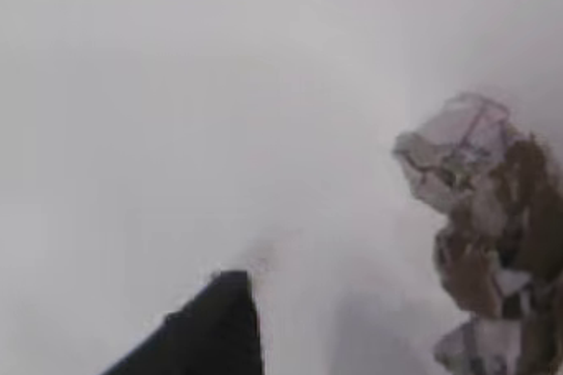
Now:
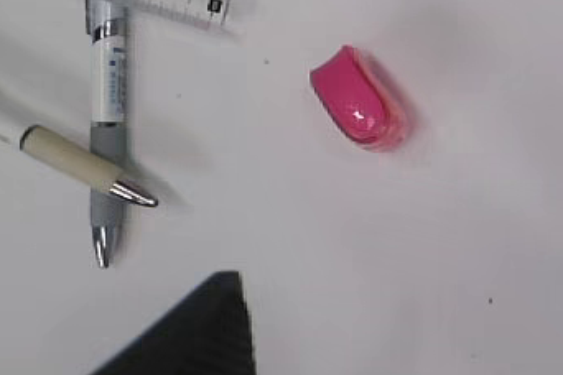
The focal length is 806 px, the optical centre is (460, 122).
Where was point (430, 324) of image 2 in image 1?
out of view
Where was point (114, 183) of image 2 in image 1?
out of view
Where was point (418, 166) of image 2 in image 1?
out of view
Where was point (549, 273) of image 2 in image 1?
out of view
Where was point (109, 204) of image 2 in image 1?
out of view
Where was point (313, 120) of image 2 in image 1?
out of view
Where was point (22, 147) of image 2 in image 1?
out of view
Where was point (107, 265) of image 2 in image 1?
out of view
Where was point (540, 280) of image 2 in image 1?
out of view
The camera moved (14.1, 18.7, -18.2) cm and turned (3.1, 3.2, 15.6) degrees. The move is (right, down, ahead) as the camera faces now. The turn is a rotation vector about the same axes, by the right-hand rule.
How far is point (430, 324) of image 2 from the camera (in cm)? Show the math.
In image 1: out of view, so can't triangulate
Depth ≈ 30.4 cm
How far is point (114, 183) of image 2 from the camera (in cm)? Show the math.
In image 1: out of view, so can't triangulate
Depth ≈ 30.0 cm
